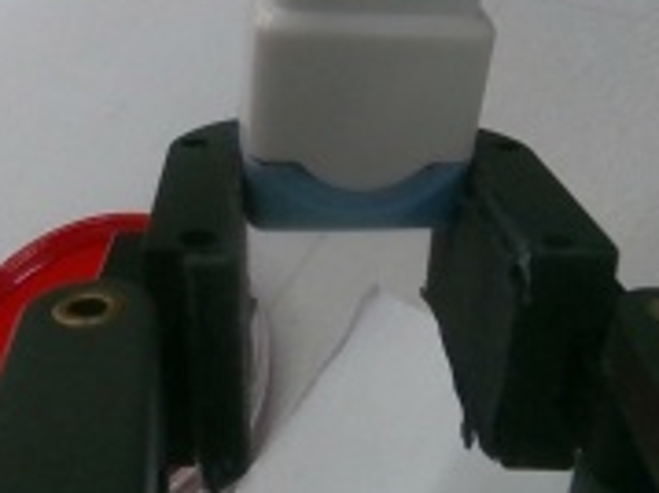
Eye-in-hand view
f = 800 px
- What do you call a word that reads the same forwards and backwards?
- It is called a palindrome.
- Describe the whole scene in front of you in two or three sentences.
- Two dark gripper jaws reach into view, with a pale object that has a blue band at its lower edge between them. Behind the left jaw is a round red item with a raised rim, partly hidden. The background is a plain whitish surface with a white, paper-like piece lying on it.
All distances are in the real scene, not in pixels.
- How far is the spot at pixel (215, 141) from the spot at pixel (57, 137)?
- 13.9cm.
- Tell me the distance from the viewpoint to the spot at pixel (333, 355).
- 17.2cm.
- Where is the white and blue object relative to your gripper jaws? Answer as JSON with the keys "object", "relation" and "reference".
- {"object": "white and blue object", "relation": "between", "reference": "gripper jaws"}
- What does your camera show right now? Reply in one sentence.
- My dark gripper jaws are around a white and blue object, with a pale surface, a red round item and a white sheet-like piece behind them.
- The spot at pixel (491, 156) to the small blue-and-white block seen at (362, 64), how far?
- 2.4cm.
